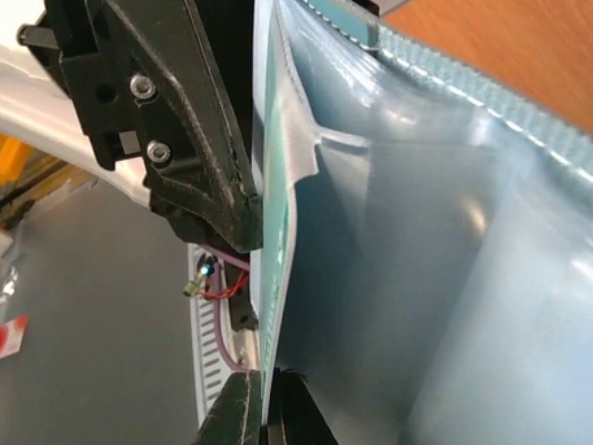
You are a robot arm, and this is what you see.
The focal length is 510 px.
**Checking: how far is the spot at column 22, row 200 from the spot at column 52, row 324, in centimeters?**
~32.1 cm.

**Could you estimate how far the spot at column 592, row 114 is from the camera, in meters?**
~0.432 m.

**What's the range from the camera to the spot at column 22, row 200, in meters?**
~0.866 m.

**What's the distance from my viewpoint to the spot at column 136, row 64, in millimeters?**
~131 mm.

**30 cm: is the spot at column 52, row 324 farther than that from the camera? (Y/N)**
Y.

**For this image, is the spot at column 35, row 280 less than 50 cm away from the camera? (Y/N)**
N.

